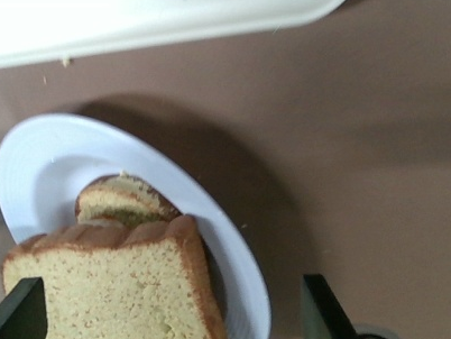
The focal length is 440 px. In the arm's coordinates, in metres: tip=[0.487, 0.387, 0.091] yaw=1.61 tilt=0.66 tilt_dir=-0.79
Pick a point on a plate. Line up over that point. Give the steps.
Plate: pixel (49, 155)
Where the gripper would land: (267, 156)
Gap right in the image ≈ -0.137 m
Gap up in the image ≈ -0.027 m
Image right, in the arm's axes = (cos(yaw), sin(yaw)) = (cos(1.61), sin(1.61)) = (-0.039, 0.999)
Image up, in the arm's axes = (-sin(yaw), cos(yaw)) = (-0.999, -0.039)
Move = gap right * image right + gap up * image up = -0.137 * (-0.039, 0.999) + (-0.027) * (-0.999, -0.039) = (0.032, -0.136) m
New position = tip + move = (0.487, 0.387) + (0.032, -0.136) = (0.519, 0.251) m
Distance to move = sqrt(0.032^2 + (-0.136)^2) = 0.140 m
Already lined up (within 0.02 m)? 0.140 >= 0.02, so no
